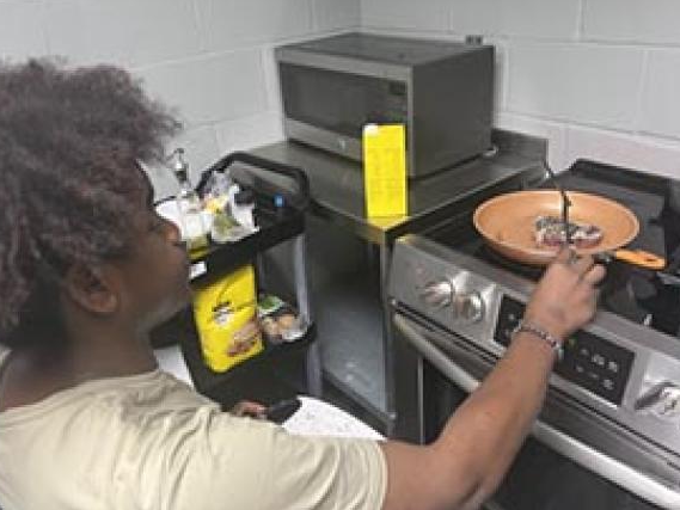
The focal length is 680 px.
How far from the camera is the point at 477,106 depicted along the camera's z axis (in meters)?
1.40

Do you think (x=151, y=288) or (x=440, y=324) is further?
(x=440, y=324)

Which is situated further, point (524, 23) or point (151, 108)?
point (524, 23)

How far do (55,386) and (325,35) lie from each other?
119 cm

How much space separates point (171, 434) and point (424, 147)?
0.86m

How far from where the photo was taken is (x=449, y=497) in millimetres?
674

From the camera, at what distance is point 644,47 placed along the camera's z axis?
1189mm

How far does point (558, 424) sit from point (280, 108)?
1026 mm

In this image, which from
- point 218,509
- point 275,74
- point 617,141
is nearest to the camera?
point 218,509

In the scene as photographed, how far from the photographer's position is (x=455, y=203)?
126 cm

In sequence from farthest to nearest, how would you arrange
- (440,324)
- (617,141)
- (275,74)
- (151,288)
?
(275,74) > (617,141) > (440,324) > (151,288)

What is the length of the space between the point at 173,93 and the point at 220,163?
0.55 ft

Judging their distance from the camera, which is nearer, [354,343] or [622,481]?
[622,481]

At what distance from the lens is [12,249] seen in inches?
21.9

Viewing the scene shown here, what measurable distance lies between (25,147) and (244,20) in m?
1.00

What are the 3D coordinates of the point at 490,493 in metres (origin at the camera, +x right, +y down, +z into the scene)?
(0.16, 0.26, 0.73)

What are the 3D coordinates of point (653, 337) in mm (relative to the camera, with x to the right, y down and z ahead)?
(360, 95, 773)

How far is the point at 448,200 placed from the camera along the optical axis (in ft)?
4.15

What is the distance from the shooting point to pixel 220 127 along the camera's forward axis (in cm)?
152

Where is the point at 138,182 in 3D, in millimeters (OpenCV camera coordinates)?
(-190, -69, 648)

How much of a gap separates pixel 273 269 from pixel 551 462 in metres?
0.78

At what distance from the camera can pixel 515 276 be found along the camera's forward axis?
3.02 feet

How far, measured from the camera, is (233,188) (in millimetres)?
1315
